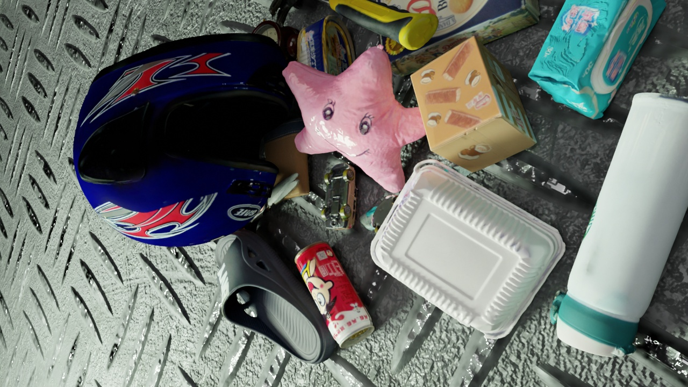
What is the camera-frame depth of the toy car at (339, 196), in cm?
66.2
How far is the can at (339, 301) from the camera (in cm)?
64.2
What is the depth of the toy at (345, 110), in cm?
58.0
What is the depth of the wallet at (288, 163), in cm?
74.2
